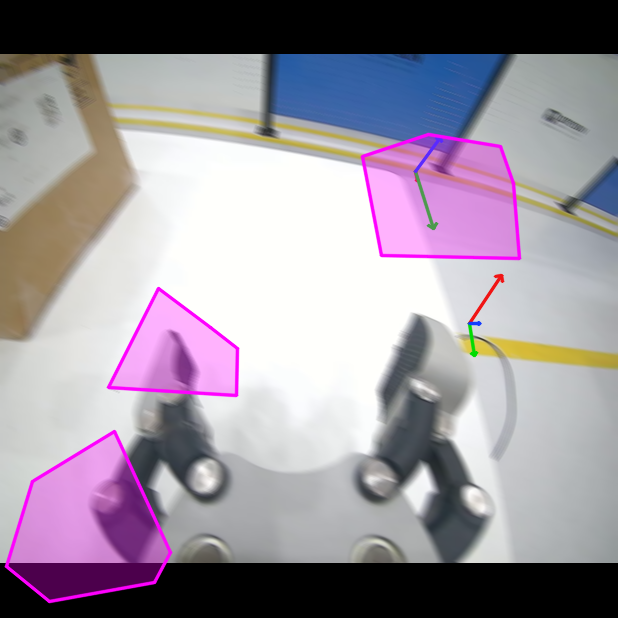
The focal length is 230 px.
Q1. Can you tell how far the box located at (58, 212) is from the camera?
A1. Roughly 19.5 cm

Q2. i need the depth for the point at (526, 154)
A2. Roughly 176.3 cm

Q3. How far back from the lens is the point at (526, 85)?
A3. Roughly 135.8 cm

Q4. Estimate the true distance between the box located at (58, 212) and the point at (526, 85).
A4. Roughly 257.7 cm

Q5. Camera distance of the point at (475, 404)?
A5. Roughly 20.2 cm

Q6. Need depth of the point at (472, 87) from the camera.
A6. Roughly 142.8 cm

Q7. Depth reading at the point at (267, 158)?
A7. Roughly 37.6 cm

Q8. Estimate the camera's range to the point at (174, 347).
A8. Roughly 10.1 cm

